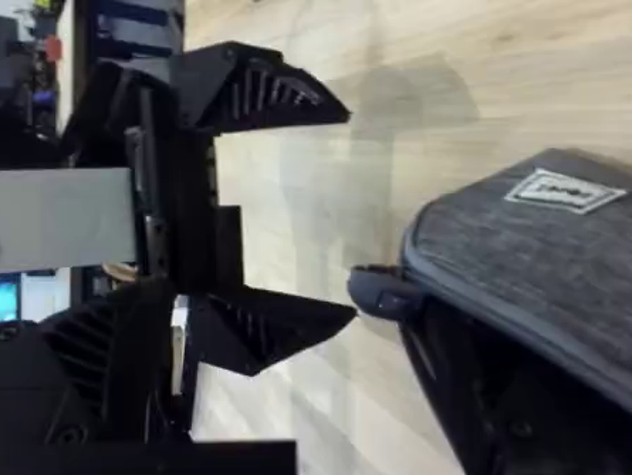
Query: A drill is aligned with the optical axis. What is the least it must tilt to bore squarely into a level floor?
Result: 60°
